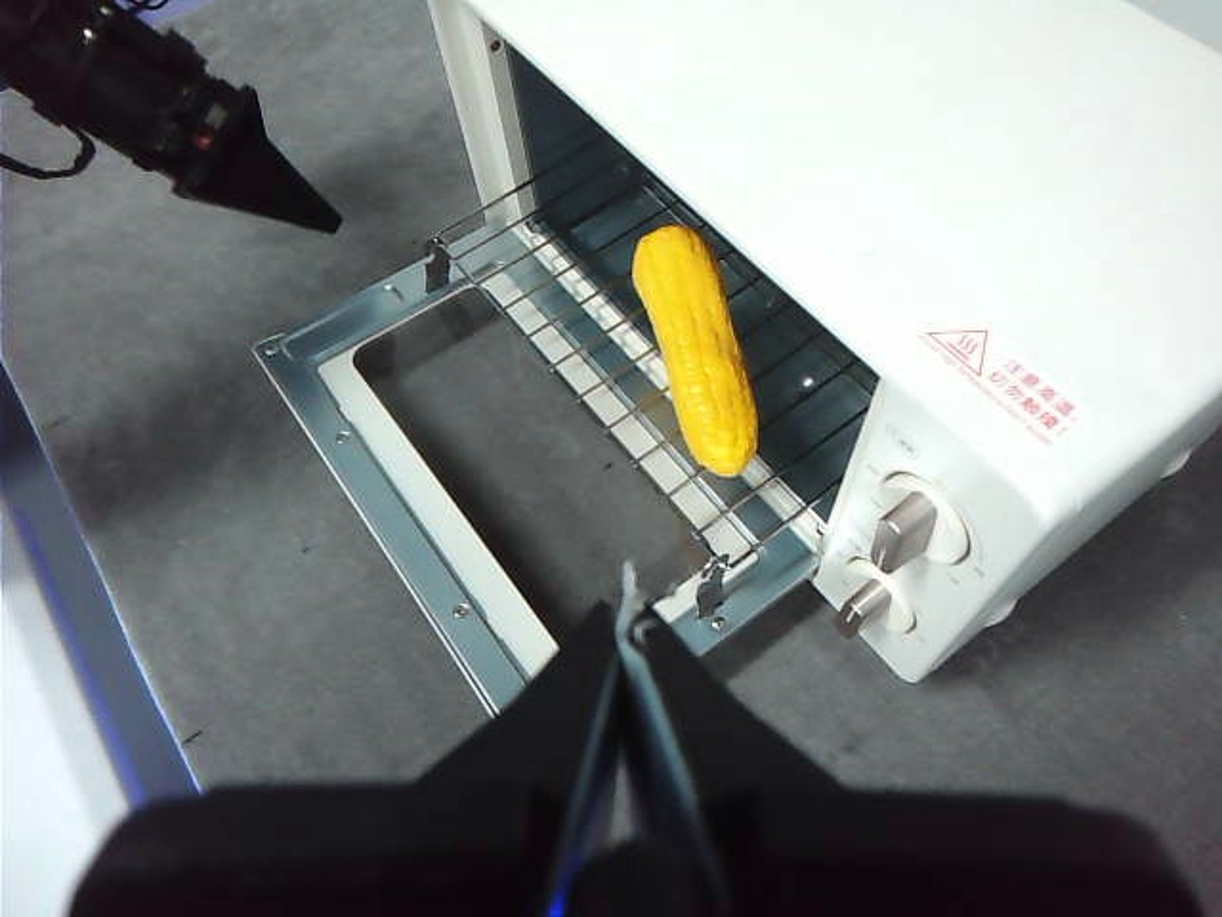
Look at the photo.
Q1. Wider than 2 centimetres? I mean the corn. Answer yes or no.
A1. yes

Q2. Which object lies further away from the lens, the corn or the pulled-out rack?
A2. pulled-out rack

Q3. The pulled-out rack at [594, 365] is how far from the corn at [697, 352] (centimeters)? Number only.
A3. 13.4

